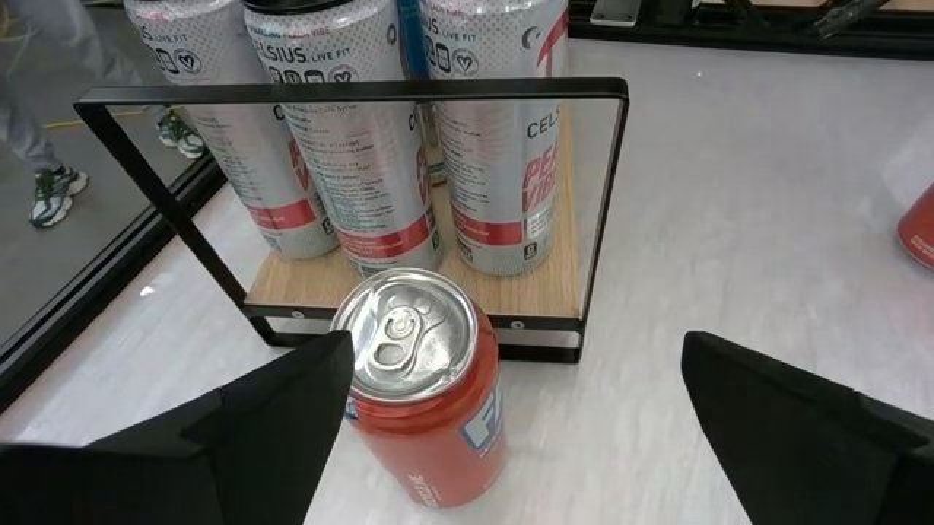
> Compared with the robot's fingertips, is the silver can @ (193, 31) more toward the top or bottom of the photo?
top
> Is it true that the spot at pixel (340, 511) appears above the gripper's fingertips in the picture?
no
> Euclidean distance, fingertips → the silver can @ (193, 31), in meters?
0.181 meters
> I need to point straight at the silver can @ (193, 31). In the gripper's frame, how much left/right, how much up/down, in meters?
0.120 meters left, 0.080 meters up
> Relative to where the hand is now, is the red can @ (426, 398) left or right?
left
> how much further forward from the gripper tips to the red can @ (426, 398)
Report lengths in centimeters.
3.1 centimeters
